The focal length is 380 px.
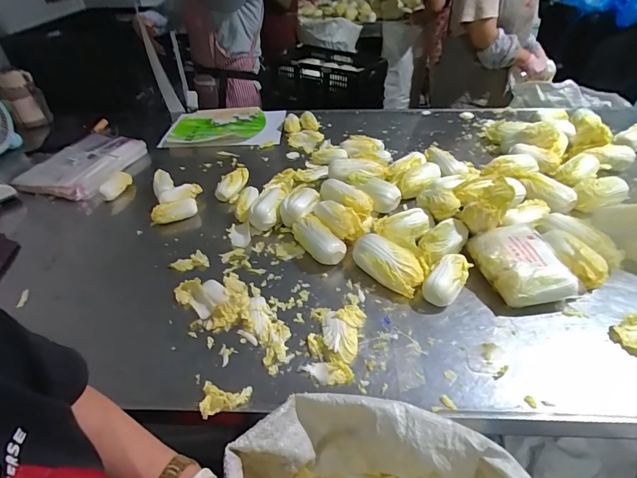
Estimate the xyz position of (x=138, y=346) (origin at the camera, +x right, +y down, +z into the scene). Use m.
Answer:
(-0.327, 0.195, 0.693)

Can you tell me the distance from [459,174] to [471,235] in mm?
235

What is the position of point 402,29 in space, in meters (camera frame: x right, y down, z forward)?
(0.543, -1.347, 2.450)

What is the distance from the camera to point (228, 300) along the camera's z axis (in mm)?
742

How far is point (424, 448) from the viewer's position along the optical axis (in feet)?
1.487

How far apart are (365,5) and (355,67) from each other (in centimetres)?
67.4

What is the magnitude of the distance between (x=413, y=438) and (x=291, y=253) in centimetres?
48.5

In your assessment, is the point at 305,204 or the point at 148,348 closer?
the point at 148,348

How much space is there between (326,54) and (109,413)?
2.307 meters

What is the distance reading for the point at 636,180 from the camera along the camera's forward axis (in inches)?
42.34

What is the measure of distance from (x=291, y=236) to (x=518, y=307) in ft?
1.628

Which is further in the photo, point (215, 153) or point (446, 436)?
point (215, 153)

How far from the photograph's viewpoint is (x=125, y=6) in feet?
4.628

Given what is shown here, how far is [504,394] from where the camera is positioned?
0.600 metres

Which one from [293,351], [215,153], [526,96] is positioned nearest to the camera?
[293,351]

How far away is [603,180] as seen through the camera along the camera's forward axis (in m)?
0.930

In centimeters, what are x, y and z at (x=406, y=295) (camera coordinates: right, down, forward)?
(17.4, 11.0, 74.8)

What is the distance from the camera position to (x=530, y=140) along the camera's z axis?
1.111 meters

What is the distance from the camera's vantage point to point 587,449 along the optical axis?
95.4 centimetres

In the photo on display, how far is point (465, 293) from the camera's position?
763 millimetres

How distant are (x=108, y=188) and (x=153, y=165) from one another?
25.6cm

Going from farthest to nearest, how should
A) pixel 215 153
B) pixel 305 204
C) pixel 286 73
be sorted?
pixel 286 73 → pixel 215 153 → pixel 305 204

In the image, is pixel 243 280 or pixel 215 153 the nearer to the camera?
pixel 243 280
